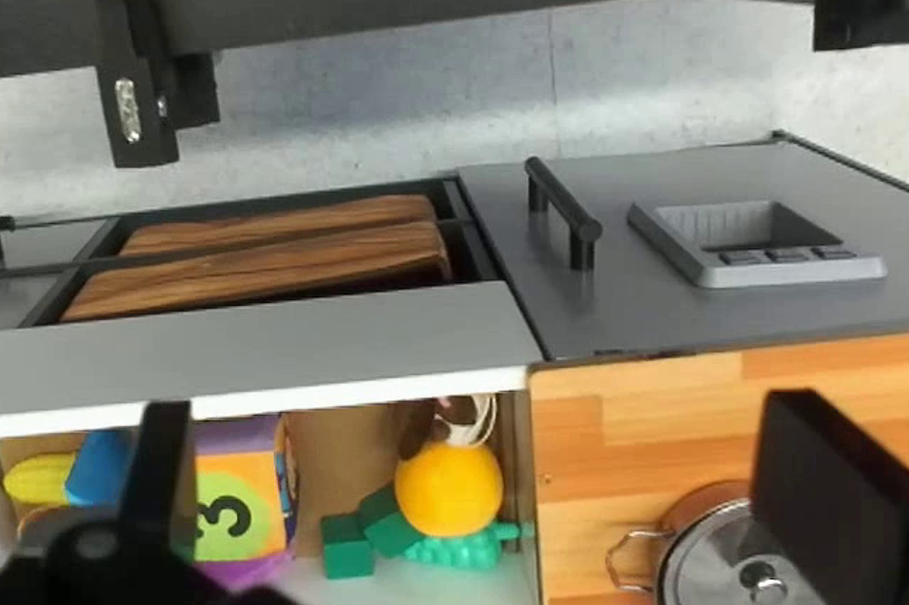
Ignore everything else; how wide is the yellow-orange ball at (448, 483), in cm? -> Something like 6.5cm.
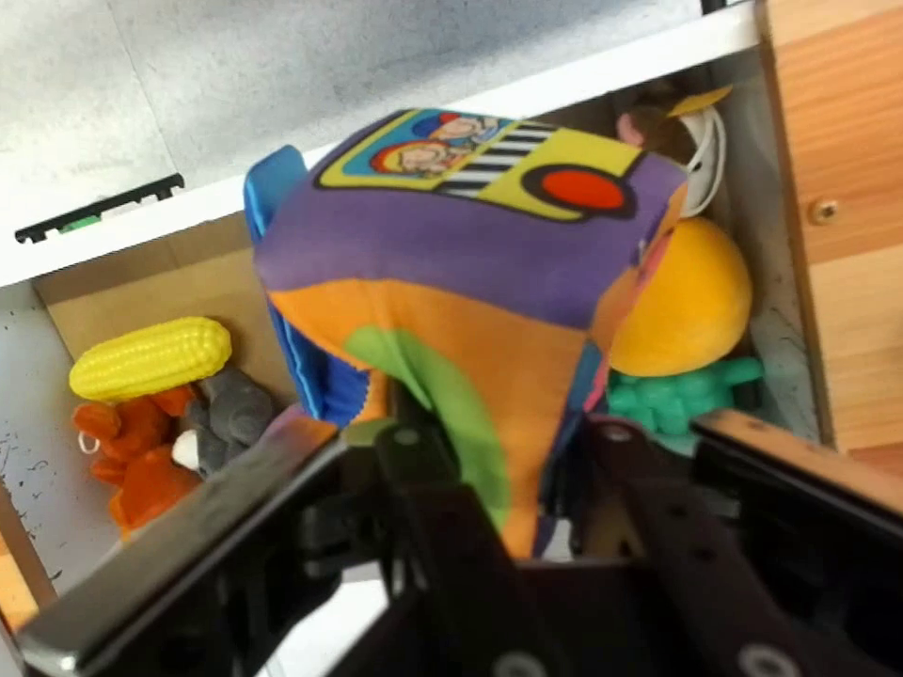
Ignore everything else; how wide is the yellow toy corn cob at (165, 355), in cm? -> Something like 3.2cm.
